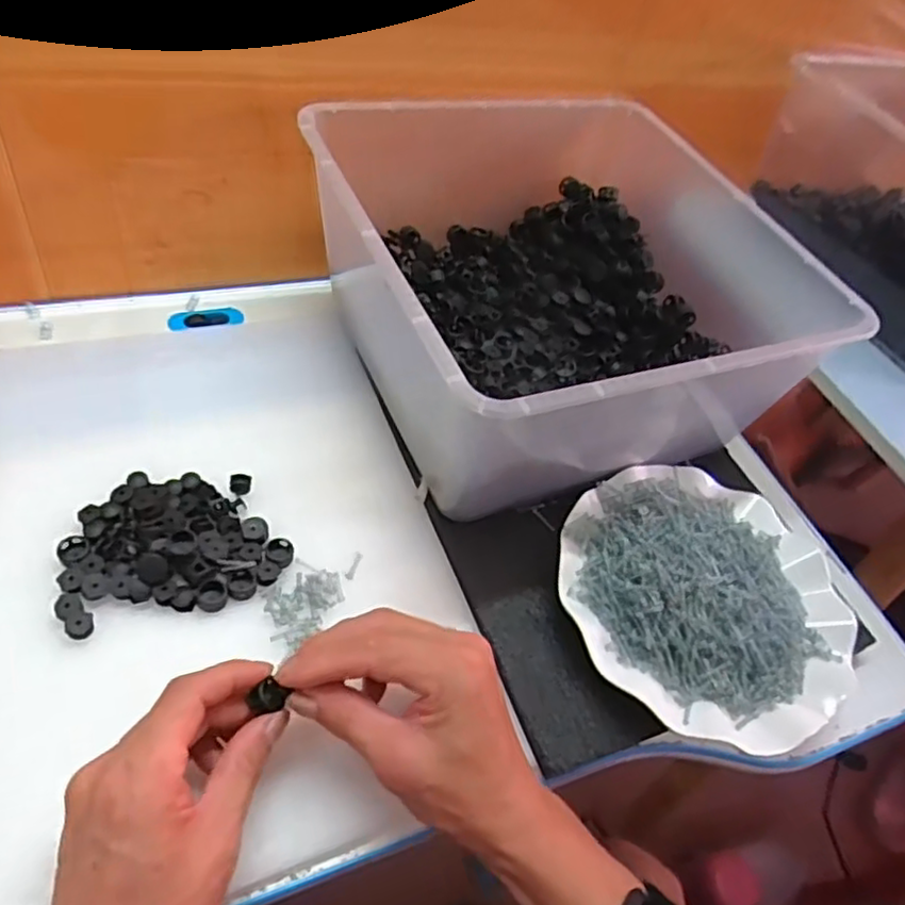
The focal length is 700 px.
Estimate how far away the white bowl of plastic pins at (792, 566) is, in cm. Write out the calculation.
Edges: (565, 611), (853, 611)
True size ≈ 17.6 cm
Size in the image = 853 - 565 = 288 px
Distance from the camera = focal length × true size / size in the image = 700 × 17.6 / 288 = 42.8 cm
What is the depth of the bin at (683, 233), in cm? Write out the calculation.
Edges: (340, 308), (874, 312)
True size ≈ 38.2 cm
Size in the image = √((874 - 340)² + (312 - 308)²) = 534 px
Distance from the camera = focal length × true size / size in the image = 700 × 38.2 / 534 = 50.1 cm
